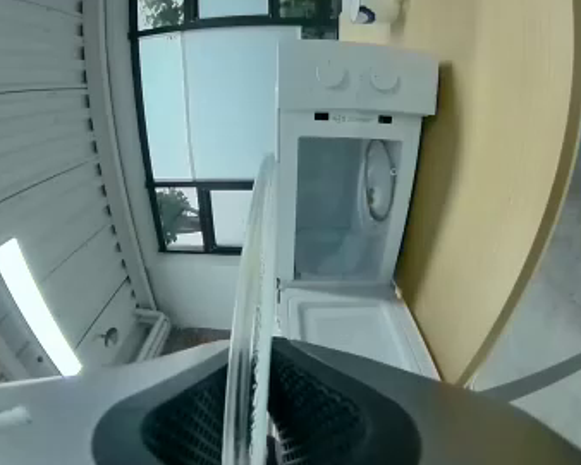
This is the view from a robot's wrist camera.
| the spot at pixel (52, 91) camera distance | 203.1 centimeters |
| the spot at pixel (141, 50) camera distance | 263.4 centimeters |
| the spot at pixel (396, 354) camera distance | 38.0 centimeters |
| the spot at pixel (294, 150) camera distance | 38.3 centimeters |
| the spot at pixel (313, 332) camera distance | 42.3 centimeters |
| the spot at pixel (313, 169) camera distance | 64.8 centimeters |
